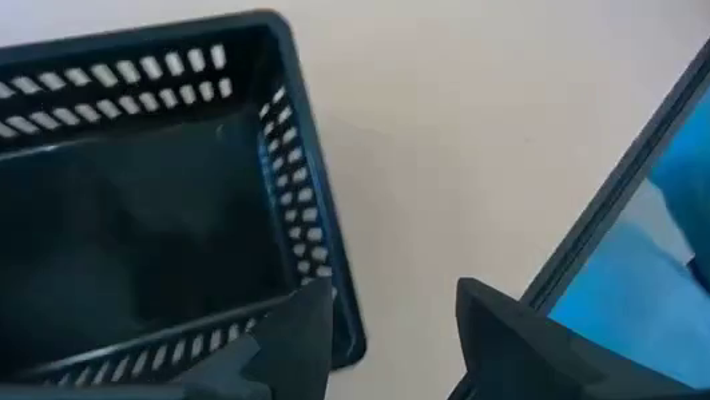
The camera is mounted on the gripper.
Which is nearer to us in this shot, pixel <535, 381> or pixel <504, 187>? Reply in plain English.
Pixel <535, 381> is nearer the lens.
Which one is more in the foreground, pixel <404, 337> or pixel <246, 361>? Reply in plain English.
Pixel <246, 361>, by the look of it.
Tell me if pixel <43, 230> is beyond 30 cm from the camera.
no
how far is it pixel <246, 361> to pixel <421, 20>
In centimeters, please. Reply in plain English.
roughly 19.7 cm
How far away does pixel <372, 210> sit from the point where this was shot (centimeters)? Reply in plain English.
Roughly 21.1 cm.
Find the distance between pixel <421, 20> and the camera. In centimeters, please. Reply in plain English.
The depth is 21.7 cm.
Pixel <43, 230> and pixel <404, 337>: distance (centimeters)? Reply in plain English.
Roughly 16.8 cm in a straight line.
